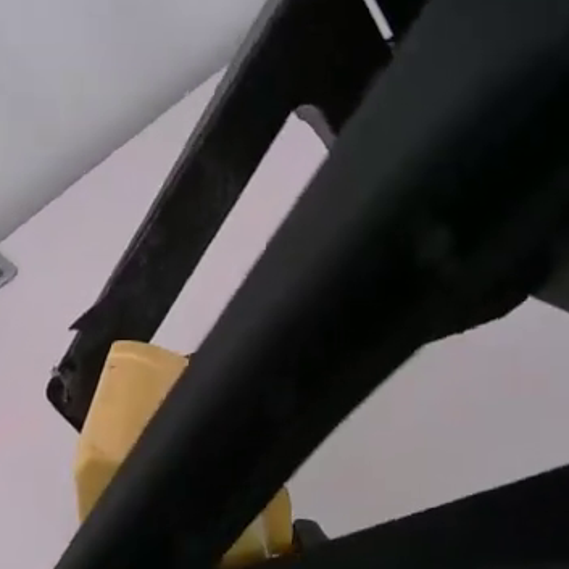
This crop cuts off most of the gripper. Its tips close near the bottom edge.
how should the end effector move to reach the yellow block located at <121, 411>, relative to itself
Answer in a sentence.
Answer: To touch the yellow block located at <121, 411>, the robot must shift its gripper 0.9 cm to the left, 3.6 cm up and 1.4 cm back.
